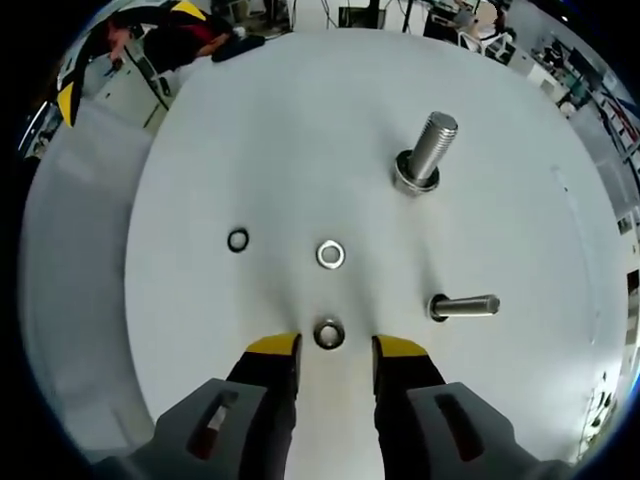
1. Is it the point at x=451, y=97 or the flat silver washer at x=321, y=261 that's farther from the camera?
the point at x=451, y=97
2. quick q: the point at x=412, y=300 under 30 centimeters from the cam?
yep
3. Does the point at x=300, y=226 fall at a range of less than 7.3 centimeters from the camera?
nope
4. How far does the camera sit from the point at x=389, y=216?
about 14.8 centimeters
5. How much distance separates the camera from the point at x=475, y=295?
about 12.9 centimeters
6. distance from camera to the point at x=451, y=375?
about 11.2 centimeters
7. Could you work out the distance between the point at x=475, y=295 and the flat silver washer at x=321, y=261?
about 11.9 centimeters
